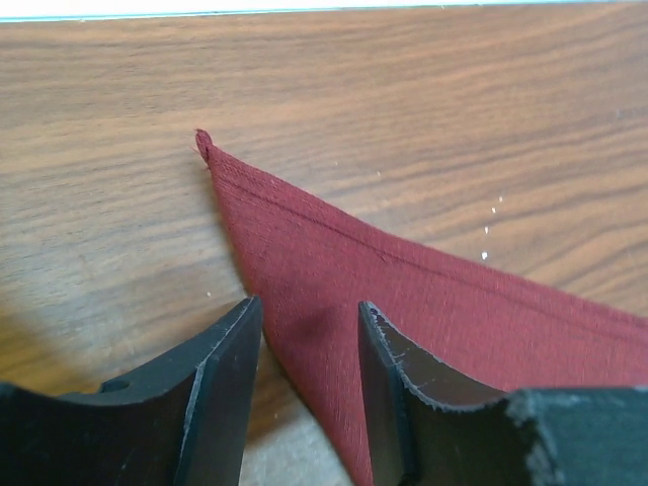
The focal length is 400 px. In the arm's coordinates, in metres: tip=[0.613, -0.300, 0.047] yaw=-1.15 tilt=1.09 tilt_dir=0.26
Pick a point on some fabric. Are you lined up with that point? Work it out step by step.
Fabric: at (509, 331)
Going straight down, the gripper lands at: (295, 314)
Error right in the picture ≈ 0.115 m
Error up in the picture ≈ -0.007 m
Picture right, in the arm's axes = (cos(yaw), sin(yaw)) = (cos(-1.15), sin(-1.15)) = (0.408, -0.913)
Picture up, in the arm's axes = (-sin(yaw), cos(yaw)) = (0.913, 0.408)
Move = error right × picture right + error up × picture up = 0.115 × (0.408, -0.913) + (-0.007) × (0.913, 0.408) = (0.041, -0.108) m
Goal = tip + move = (0.613, -0.300) + (0.041, -0.108) = (0.654, -0.408) m
Length of the move = √(0.041² + (-0.108)²) = 0.116 m
Lined up (within 0.02 m)? 0.116 ≥ 0.02, so no
